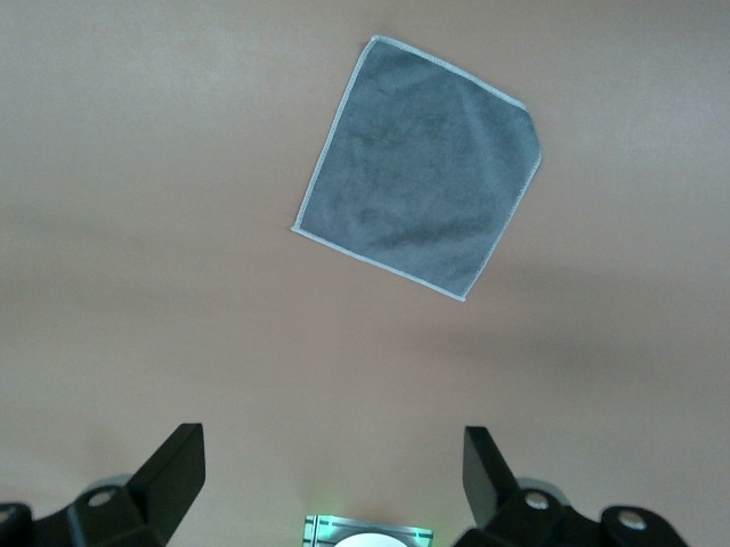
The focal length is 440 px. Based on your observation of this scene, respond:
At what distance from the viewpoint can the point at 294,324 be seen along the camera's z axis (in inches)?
22.56

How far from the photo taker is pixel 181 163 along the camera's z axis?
52.2 cm

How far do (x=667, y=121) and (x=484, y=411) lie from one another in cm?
41.7

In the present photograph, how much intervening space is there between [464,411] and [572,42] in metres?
0.466

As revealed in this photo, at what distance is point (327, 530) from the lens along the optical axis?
0.662 metres

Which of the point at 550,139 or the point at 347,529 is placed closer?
the point at 550,139

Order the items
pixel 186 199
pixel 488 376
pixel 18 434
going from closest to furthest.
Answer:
pixel 186 199 < pixel 488 376 < pixel 18 434

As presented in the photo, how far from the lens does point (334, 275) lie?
0.553m

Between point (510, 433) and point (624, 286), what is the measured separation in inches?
9.72

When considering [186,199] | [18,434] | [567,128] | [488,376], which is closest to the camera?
[567,128]

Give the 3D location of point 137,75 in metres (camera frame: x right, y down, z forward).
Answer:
(-0.262, -0.227, 0.496)

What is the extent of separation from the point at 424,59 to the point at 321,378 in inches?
16.23

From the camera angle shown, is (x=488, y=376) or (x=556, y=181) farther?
(x=488, y=376)

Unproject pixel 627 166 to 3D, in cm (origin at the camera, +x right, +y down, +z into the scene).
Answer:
(30.1, -12.6, 50.7)

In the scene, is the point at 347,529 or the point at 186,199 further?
the point at 347,529

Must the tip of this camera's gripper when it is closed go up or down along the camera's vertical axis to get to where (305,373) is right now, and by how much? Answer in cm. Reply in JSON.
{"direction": "down", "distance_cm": 7.2}

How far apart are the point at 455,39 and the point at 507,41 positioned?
0.183ft

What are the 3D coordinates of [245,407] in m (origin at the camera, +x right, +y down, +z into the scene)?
(-0.169, 0.183, 0.610)

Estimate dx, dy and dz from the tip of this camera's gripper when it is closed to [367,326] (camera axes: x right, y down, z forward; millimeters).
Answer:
(11, 6, 407)

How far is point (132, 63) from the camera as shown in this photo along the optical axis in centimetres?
49.3

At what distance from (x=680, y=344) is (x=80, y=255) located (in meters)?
0.779

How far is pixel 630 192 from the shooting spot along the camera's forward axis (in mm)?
515

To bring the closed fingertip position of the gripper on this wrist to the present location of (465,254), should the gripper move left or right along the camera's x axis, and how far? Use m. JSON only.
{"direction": "right", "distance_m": 0.131}

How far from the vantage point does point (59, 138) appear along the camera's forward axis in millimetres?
518

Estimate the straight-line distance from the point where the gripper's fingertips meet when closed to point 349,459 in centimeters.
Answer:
50.7

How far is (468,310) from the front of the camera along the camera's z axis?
0.561m

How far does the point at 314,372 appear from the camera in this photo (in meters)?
0.591
